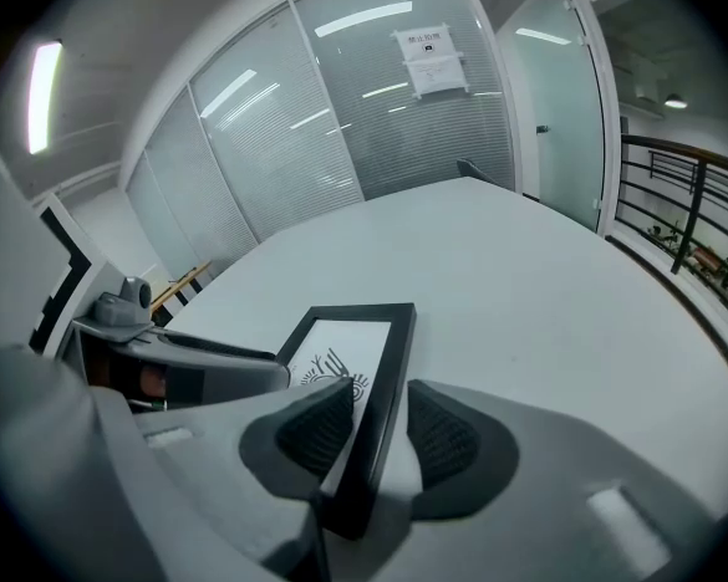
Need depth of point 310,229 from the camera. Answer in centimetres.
Approximately 69.4 cm.
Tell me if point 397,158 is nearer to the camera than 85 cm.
No.
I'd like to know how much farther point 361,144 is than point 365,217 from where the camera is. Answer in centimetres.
Approximately 50.2 cm.
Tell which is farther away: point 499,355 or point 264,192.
Point 264,192.
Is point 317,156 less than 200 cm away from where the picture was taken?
Yes.
